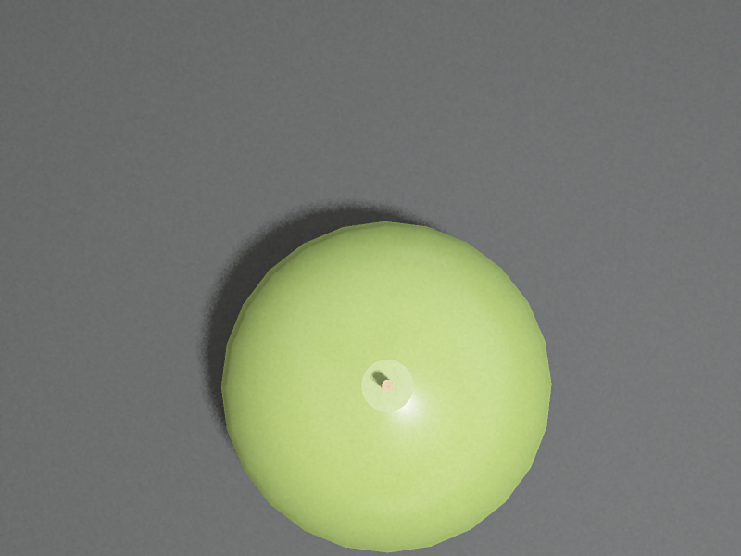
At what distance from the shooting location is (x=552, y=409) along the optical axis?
0.391 metres

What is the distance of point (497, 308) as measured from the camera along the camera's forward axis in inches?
13.07

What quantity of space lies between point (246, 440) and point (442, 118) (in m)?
0.112

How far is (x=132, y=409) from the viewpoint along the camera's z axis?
391 mm

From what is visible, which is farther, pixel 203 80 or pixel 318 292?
pixel 203 80

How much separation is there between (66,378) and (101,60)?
0.087m

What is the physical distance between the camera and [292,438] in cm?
32.4

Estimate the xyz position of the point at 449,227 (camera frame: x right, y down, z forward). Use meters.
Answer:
(0.021, -0.014, 0.394)

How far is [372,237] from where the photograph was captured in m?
0.339

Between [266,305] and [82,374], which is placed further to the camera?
[82,374]

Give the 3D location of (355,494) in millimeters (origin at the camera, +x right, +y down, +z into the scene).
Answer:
(-3, 48, 324)

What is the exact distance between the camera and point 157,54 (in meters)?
0.398

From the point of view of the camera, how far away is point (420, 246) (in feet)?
1.100

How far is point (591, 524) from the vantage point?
15.29 inches

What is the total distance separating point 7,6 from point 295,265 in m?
0.124

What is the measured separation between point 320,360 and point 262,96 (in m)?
0.103

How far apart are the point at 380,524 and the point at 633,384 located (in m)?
0.096

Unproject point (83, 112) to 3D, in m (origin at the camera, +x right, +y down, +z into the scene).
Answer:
(-0.078, -0.045, 0.397)

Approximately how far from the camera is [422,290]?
32.6 cm

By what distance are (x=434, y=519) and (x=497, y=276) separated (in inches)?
2.28

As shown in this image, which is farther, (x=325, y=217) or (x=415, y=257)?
(x=325, y=217)
